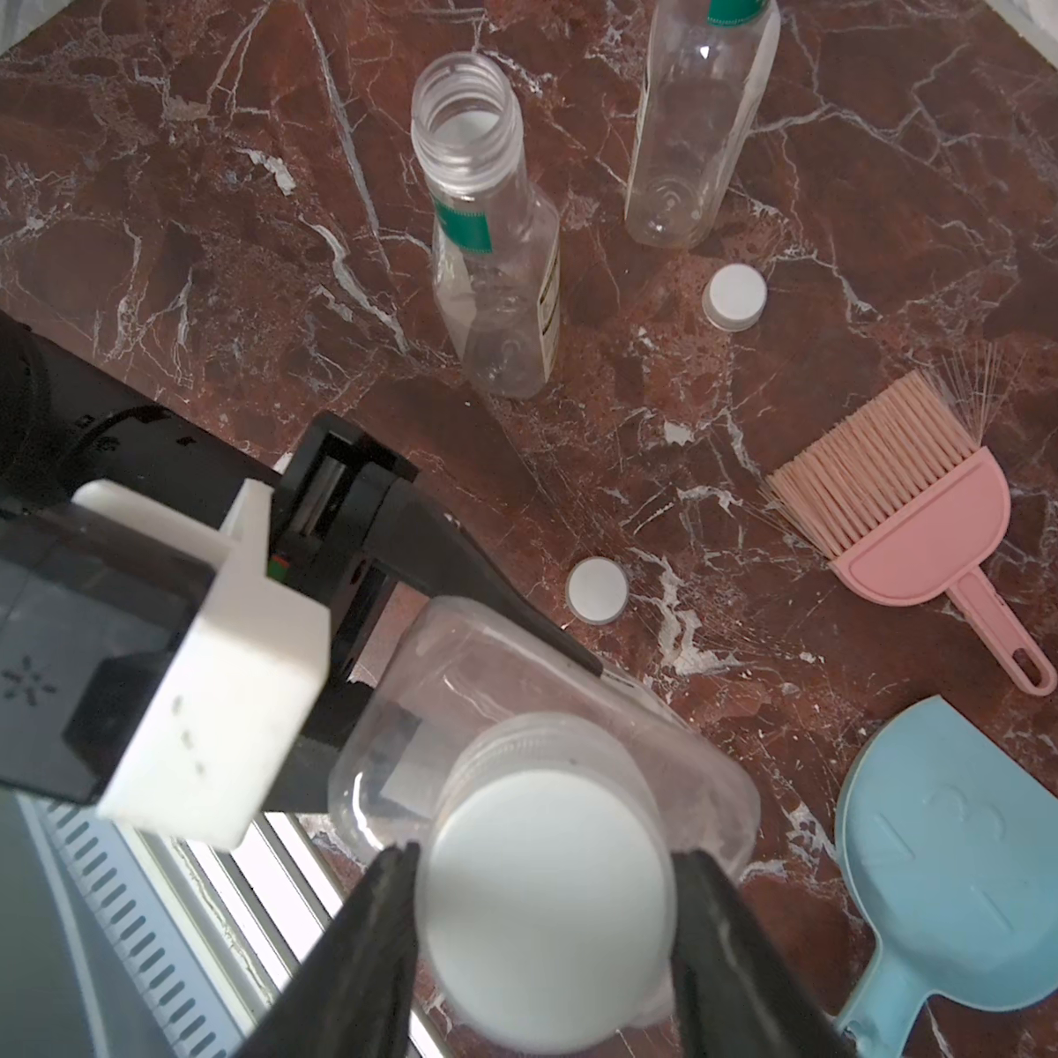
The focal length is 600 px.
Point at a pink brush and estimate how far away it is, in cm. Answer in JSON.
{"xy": [897, 494], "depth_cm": 38.0}
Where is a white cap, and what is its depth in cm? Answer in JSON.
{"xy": [738, 284], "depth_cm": 39.9}
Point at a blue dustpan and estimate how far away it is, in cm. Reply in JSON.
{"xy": [973, 865], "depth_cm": 35.5}
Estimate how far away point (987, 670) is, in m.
0.37
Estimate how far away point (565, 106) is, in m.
0.43
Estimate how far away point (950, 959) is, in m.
0.35
